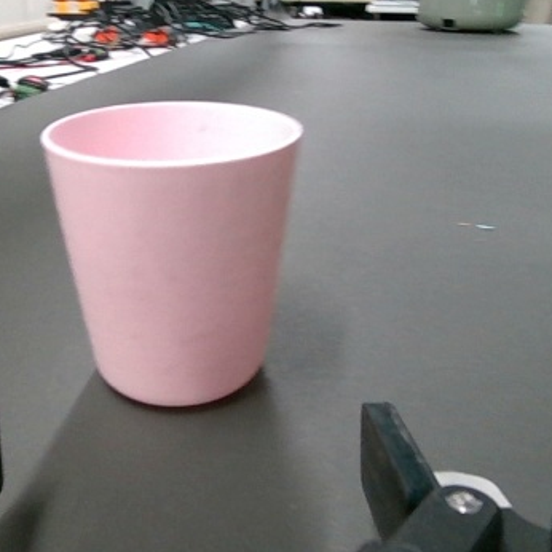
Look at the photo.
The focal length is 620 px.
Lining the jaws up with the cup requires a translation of 0 inches to the left and 2 inches up.
